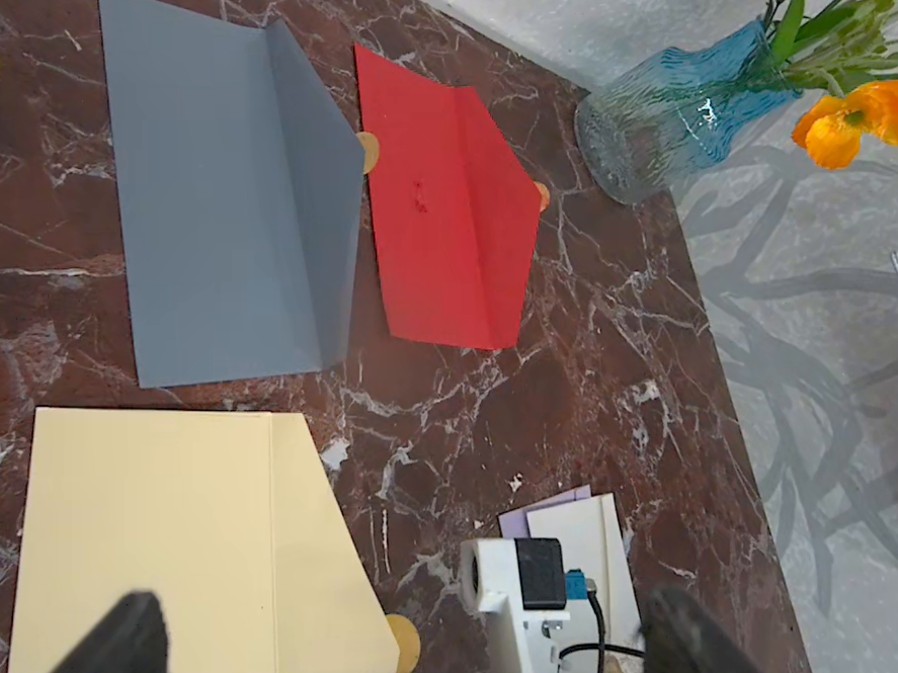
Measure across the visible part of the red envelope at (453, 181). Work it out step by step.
True size ~ 21.6 cm
Endpoints: (444, 86), (470, 347)
Size in the image = sqrt((470 - 444)**2 + (347 - 86)**2) = 262 px
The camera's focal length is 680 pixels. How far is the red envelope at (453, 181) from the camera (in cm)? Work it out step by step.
Distance = focal length * true size / size in the image = 680 * 21.6 / 262 = 56.1 cm
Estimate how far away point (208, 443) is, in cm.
34.0
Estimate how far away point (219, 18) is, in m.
0.447
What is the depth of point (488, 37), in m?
0.678
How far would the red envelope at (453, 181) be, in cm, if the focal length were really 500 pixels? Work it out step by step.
Distance = focal length * true size / size in the image = 500 * 21.6 / 262 = 41.2 cm
